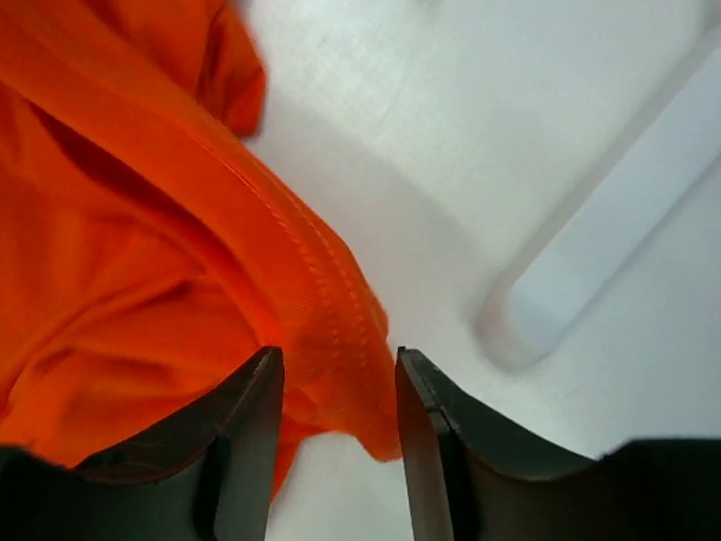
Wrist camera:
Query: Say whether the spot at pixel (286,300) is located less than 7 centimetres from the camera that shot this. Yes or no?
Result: no
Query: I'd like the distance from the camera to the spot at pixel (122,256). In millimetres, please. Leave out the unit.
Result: 209
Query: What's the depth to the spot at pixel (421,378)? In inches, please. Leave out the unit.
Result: 4.5
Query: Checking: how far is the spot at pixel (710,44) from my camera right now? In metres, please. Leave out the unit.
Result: 0.227
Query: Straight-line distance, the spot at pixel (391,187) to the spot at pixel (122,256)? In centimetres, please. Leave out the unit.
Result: 11.7
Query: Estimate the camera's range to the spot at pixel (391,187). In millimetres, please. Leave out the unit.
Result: 243
